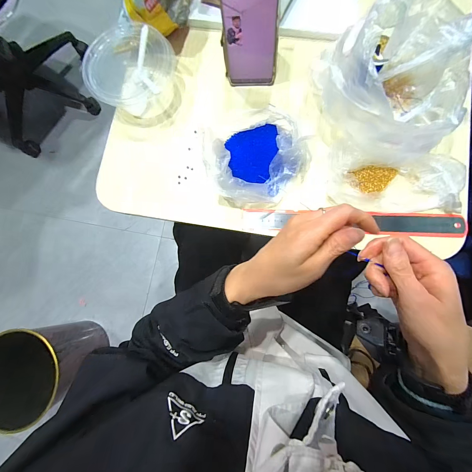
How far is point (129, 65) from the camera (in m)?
0.374
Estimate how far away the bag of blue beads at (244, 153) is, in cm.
36.1
